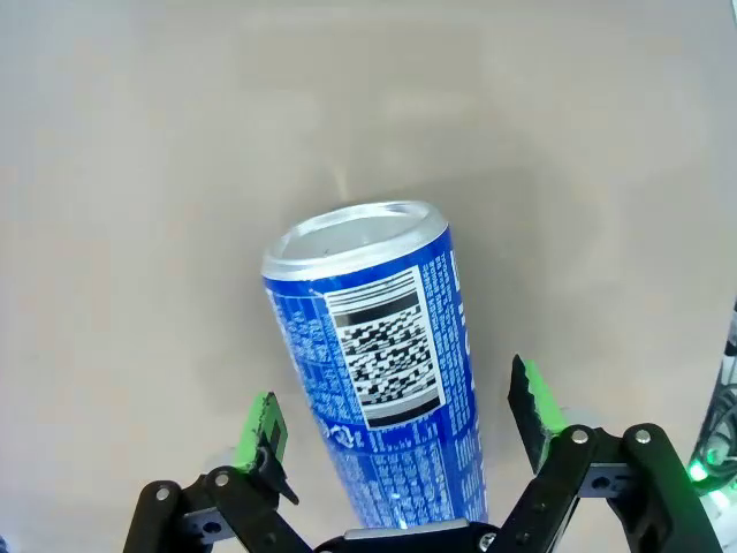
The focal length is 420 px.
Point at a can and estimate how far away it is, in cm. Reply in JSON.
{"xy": [374, 369], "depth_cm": 9.6}
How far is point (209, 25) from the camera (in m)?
0.11
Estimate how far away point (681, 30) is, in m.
0.11
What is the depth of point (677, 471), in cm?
7.4
